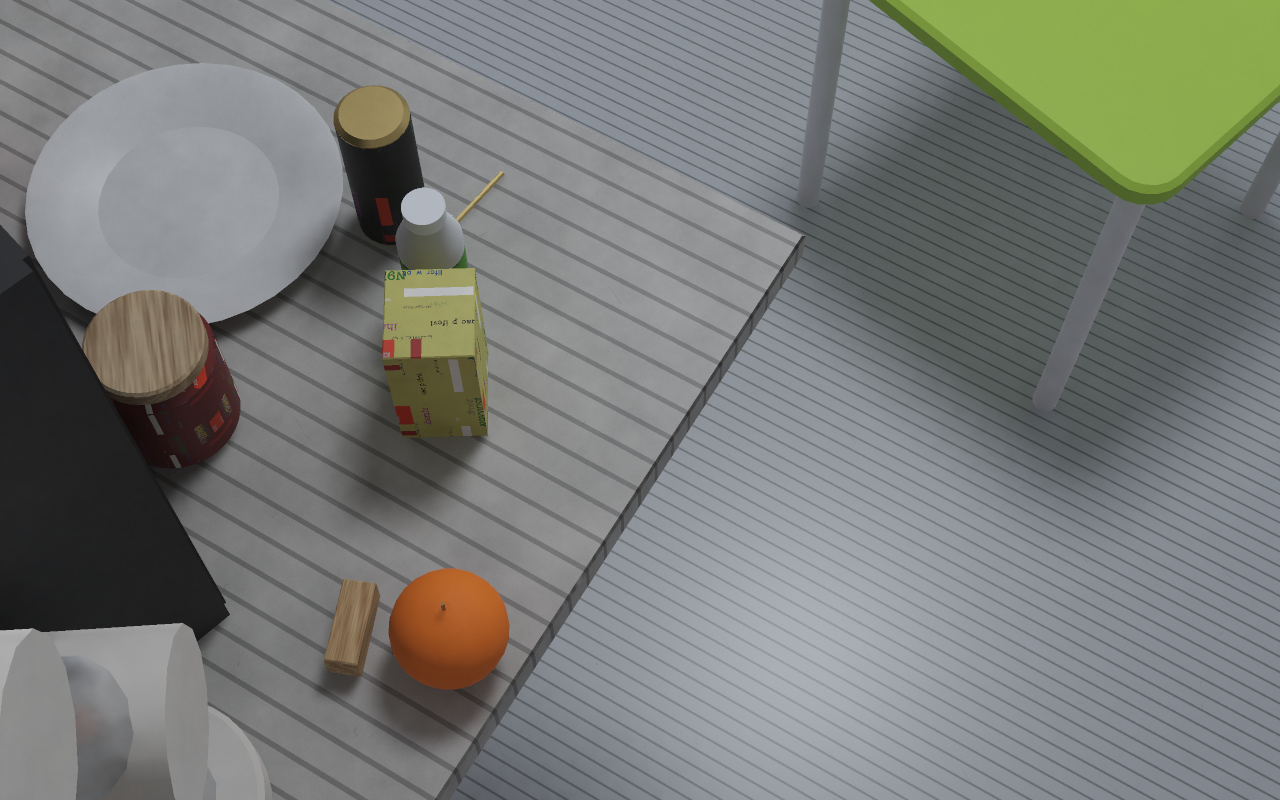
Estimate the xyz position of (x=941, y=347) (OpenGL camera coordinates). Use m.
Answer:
(0.351, 0.061, -2.131)

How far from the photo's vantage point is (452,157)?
4.609 ft

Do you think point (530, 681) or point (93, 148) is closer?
point (93, 148)

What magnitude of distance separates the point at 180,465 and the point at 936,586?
3.212ft

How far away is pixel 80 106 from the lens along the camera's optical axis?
4.610 feet

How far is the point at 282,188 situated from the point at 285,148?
34mm

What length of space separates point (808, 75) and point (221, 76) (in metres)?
1.05

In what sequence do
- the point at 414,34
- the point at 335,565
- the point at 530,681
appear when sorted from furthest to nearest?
the point at 414,34 > the point at 530,681 > the point at 335,565

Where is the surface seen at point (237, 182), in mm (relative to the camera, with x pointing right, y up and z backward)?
(-306, 165, -1390)

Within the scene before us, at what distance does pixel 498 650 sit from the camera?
117.7 cm

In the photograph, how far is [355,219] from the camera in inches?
54.31

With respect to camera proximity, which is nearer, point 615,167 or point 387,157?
point 387,157

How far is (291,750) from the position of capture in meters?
1.19

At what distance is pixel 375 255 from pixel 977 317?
0.98 metres

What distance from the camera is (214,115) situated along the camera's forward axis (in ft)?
4.64

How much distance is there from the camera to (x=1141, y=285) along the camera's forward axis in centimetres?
216.9

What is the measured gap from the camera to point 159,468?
1285 mm
